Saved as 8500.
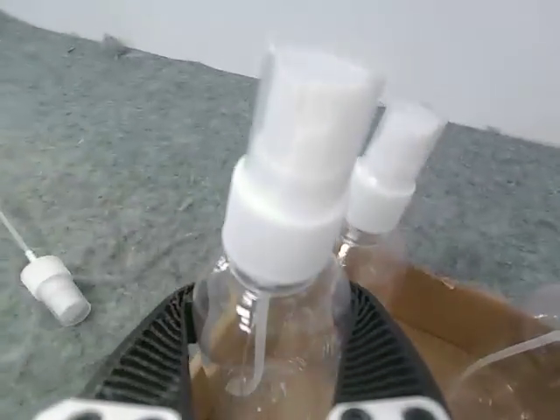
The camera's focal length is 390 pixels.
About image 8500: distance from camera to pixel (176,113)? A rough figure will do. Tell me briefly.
About 35 cm.
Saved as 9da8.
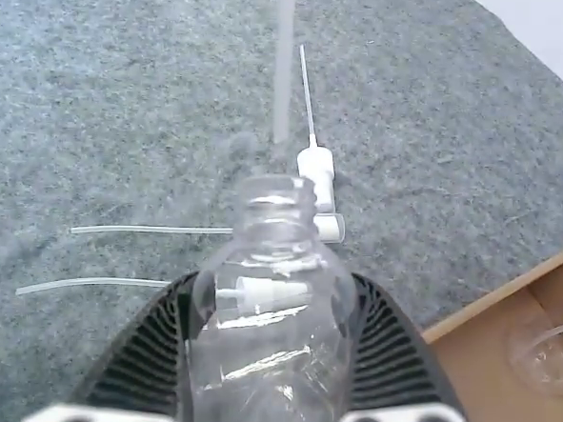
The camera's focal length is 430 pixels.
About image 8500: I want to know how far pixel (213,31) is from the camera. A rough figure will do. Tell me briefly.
I'd say 36 cm.
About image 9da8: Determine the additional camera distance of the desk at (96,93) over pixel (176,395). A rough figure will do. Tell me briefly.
Close to 22 cm.
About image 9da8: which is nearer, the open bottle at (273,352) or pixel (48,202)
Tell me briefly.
I'd say the open bottle at (273,352).
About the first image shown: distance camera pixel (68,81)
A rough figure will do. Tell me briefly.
38 cm or so.
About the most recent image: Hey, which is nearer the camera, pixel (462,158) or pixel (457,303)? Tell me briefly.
It looks like pixel (457,303) is nearer.
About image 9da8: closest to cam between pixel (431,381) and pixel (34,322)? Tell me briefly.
Pixel (431,381) is the nearer one.
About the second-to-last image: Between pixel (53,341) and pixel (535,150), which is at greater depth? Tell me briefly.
That would be pixel (535,150).
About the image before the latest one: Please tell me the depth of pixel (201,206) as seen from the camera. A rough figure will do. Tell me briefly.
About 28 cm from the camera.
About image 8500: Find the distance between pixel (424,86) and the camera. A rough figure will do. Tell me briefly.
I'd say 33 cm.
